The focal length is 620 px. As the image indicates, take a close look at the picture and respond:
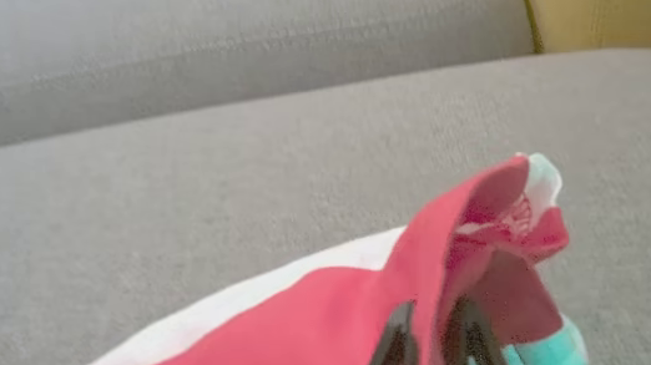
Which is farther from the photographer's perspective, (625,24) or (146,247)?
(625,24)

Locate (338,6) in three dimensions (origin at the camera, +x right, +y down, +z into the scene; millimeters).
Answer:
(13, -140, 526)

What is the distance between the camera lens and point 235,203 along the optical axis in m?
0.33

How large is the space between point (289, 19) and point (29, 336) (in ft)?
1.08

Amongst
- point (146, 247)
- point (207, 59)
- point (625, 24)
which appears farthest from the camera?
point (207, 59)

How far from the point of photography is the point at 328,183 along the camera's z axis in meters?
0.32

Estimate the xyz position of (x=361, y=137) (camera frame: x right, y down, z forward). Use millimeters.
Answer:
(20, -24, 351)

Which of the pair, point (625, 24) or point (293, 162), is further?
point (625, 24)

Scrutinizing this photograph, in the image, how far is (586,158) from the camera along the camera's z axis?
0.983ft

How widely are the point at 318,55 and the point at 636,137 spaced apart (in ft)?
0.90

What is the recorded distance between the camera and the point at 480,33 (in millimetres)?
500

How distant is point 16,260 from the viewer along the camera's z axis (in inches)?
12.87

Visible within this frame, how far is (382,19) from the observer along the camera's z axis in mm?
511

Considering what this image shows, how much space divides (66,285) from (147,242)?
4.0cm

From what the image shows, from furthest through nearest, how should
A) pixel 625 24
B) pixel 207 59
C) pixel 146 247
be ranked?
pixel 207 59 → pixel 625 24 → pixel 146 247

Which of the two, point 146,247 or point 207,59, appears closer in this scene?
point 146,247

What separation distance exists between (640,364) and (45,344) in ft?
0.81

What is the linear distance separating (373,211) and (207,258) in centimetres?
8.1

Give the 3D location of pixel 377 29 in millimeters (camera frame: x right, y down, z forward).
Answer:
(43, -120, 510)

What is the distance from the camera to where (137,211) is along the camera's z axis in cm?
33.8

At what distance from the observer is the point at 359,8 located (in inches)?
20.54

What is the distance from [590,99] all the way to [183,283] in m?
0.24

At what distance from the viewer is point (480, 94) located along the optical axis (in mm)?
364
